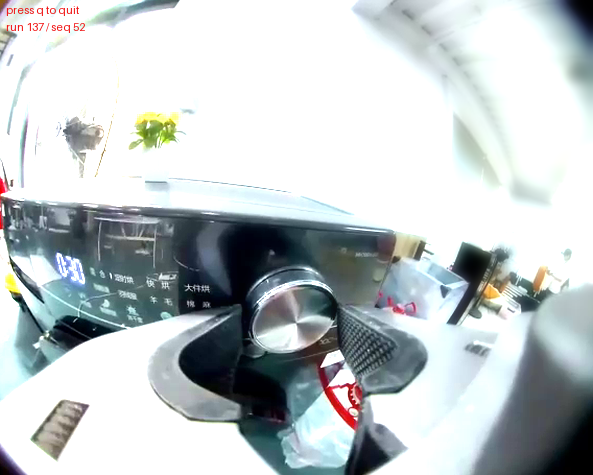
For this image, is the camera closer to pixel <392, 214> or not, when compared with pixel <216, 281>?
no
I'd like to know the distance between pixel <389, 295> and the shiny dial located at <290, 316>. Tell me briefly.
I'd say 1422 mm.
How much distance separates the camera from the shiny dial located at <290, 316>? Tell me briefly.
The camera is 104 mm from the shiny dial located at <290, 316>.
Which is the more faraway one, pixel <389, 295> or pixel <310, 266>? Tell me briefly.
That would be pixel <389, 295>.
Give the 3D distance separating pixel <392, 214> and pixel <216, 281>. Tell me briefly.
Around 1275 mm.
